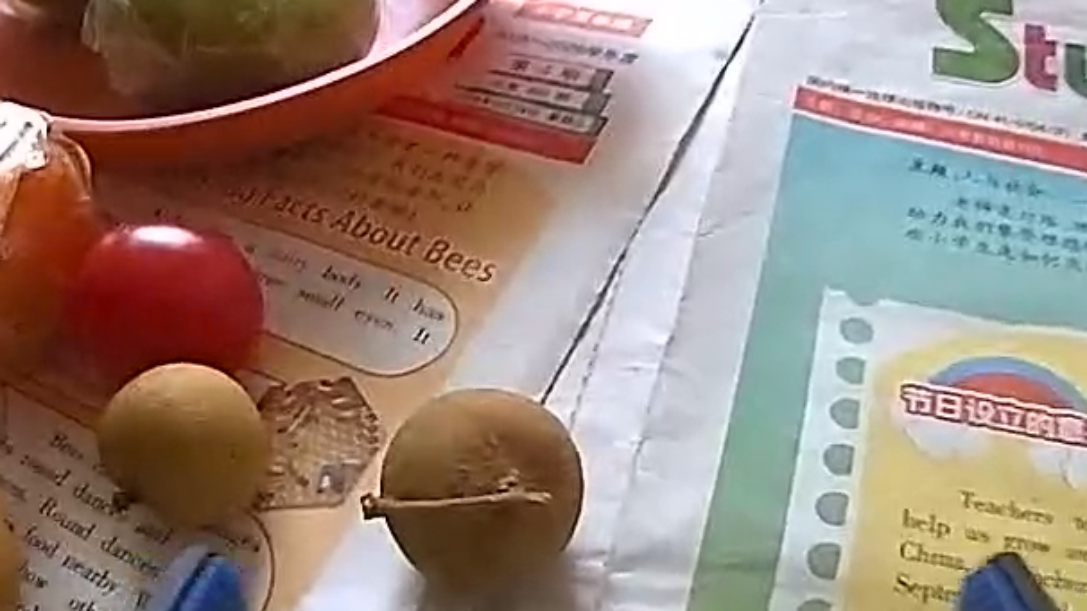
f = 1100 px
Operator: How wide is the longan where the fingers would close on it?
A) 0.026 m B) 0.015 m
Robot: A) 0.026 m
